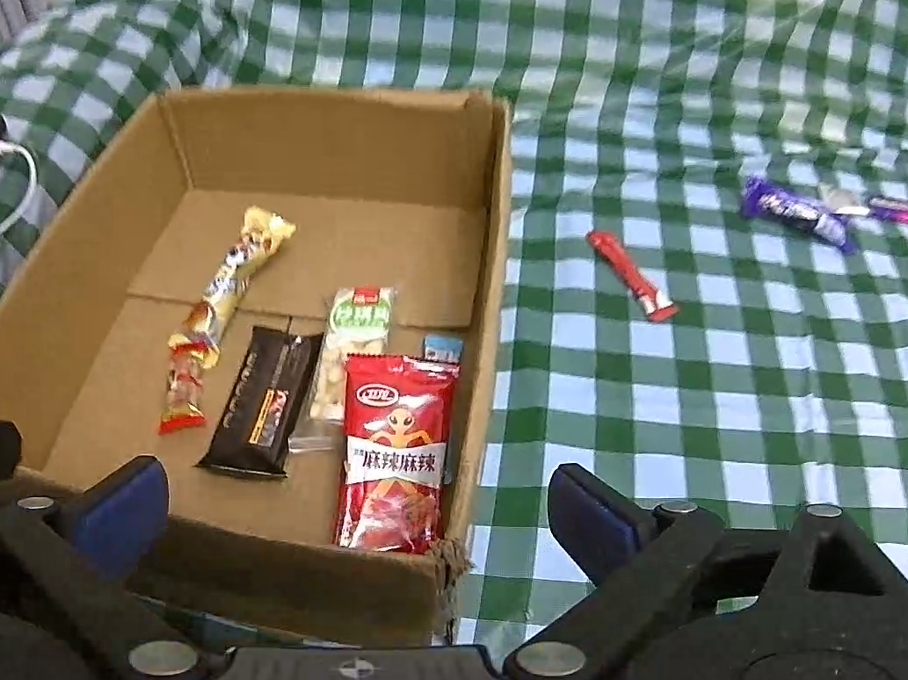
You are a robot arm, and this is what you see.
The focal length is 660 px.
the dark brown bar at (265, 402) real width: 45 mm.
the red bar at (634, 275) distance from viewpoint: 472 mm.
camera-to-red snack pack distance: 342 mm.
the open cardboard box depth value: 334 mm.
